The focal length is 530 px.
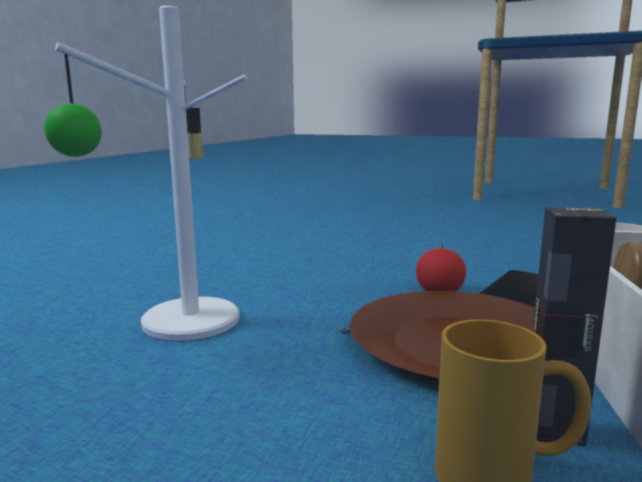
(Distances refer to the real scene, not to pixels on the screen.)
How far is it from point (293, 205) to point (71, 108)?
3.288 ft

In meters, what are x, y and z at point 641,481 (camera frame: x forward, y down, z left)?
(0.403, 0.183, -0.244)

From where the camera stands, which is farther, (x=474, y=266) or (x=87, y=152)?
(x=474, y=266)

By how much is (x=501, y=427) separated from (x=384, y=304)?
1.177ft

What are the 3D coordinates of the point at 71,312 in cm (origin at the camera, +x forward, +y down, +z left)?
(74.4, 10.0, 35.0)

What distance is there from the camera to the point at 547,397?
17.27 inches

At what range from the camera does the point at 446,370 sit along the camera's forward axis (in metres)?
0.379

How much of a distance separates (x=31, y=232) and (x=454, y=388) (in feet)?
3.767

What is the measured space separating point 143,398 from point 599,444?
41.7cm

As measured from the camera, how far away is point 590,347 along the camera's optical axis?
422 mm

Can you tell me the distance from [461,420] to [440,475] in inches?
2.33

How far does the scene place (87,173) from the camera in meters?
2.329

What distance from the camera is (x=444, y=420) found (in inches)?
15.24

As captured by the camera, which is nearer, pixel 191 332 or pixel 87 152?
pixel 87 152

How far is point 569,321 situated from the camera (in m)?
0.420

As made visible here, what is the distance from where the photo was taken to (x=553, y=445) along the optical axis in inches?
15.56

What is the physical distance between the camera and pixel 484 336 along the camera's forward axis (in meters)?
0.418

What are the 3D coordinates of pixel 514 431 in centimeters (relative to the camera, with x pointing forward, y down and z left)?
(36.2, 13.0, -13.2)

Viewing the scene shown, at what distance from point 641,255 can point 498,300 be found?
19.9 cm

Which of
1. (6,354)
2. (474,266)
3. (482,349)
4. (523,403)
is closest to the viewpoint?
(523,403)

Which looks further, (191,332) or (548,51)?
(548,51)

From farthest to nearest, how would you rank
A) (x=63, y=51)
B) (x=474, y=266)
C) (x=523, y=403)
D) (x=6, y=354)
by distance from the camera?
(x=474, y=266), (x=6, y=354), (x=63, y=51), (x=523, y=403)

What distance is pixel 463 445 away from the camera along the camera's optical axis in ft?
1.229
